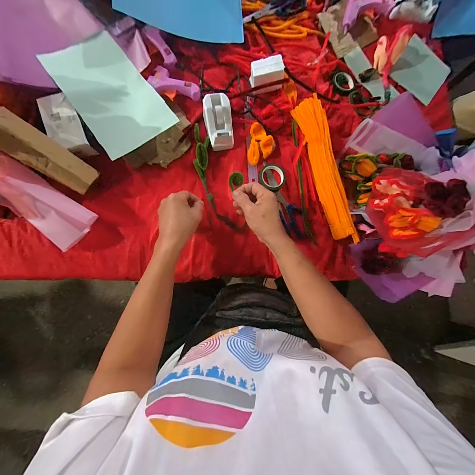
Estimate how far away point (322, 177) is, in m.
0.423
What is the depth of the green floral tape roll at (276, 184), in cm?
45.3
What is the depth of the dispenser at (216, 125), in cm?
43.7
